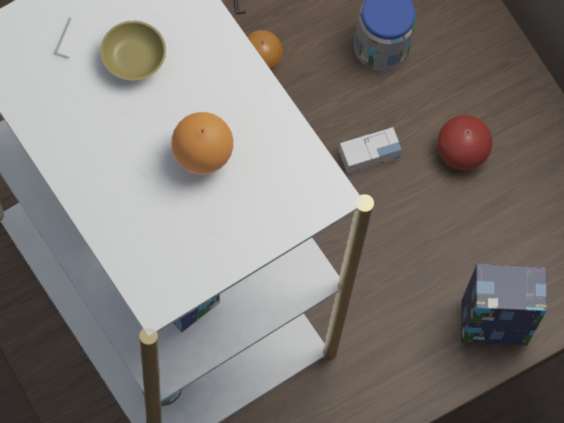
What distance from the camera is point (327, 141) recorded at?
3066mm

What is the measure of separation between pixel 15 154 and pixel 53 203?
0.282 feet

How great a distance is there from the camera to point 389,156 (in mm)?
3040

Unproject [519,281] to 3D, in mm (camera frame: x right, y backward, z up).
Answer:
(331, -2822, -97)

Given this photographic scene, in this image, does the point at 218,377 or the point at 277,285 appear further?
the point at 218,377

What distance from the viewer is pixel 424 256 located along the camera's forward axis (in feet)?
9.87

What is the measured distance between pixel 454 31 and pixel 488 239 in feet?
1.12

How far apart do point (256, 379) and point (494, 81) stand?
1.974 feet

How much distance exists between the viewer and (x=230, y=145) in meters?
2.33

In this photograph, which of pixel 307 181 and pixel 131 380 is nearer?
pixel 307 181

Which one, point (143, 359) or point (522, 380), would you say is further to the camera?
point (522, 380)

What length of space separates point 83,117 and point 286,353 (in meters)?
0.69

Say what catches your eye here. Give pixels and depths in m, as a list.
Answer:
- bowl (133, 50): 2.408 m

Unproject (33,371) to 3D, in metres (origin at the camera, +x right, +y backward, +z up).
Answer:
(-0.358, -2.923, -0.231)

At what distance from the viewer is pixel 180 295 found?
7.580 feet

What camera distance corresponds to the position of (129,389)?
2910 millimetres

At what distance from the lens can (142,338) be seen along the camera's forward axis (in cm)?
229.1

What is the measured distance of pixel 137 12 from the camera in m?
2.43
